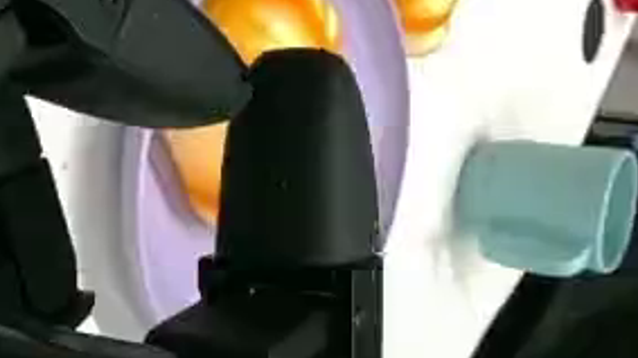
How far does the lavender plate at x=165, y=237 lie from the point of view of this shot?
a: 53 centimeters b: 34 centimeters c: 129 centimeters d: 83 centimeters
b
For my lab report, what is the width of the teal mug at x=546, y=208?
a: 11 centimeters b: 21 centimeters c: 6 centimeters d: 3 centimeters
a
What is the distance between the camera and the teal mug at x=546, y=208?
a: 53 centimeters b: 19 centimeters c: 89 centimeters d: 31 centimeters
a
